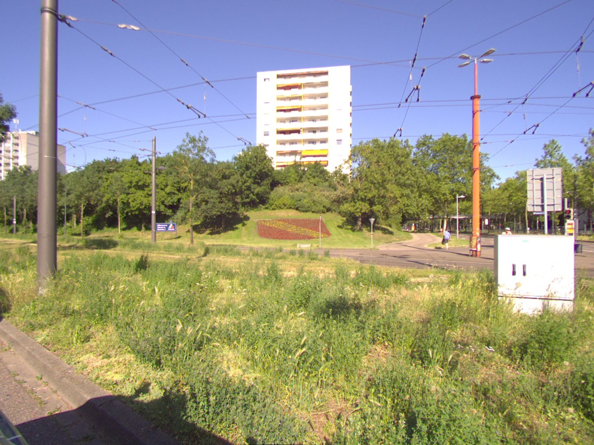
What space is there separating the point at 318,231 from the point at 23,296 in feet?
134

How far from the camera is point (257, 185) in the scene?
53.8 meters

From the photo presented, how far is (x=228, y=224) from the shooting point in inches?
1965

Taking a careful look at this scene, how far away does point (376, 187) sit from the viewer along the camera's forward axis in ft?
147

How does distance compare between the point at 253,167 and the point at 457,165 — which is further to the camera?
the point at 457,165

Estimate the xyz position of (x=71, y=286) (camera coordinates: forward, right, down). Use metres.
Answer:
(7.03, -4.41, 1.23)

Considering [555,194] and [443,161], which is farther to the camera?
[443,161]

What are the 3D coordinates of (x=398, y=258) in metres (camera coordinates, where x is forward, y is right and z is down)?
(23.73, 6.37, 2.20)

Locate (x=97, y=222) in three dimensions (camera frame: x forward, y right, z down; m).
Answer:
(68.93, -38.16, -0.06)

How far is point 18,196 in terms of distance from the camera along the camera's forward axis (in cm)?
4829

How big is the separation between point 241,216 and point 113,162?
94.5ft

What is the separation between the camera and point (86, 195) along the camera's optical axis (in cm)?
3591

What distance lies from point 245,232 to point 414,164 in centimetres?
4198

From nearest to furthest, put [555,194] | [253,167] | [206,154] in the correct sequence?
[206,154] < [555,194] < [253,167]

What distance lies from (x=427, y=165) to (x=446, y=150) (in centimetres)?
424

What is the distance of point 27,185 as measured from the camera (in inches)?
1906

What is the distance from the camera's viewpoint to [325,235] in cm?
4498

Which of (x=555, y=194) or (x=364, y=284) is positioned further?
(x=555, y=194)

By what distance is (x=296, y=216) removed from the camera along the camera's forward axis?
52.6 metres

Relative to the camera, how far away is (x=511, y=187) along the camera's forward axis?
68177mm

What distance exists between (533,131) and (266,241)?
30.3m

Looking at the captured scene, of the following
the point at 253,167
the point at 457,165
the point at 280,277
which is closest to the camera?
the point at 280,277

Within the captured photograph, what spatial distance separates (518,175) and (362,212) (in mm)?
41955
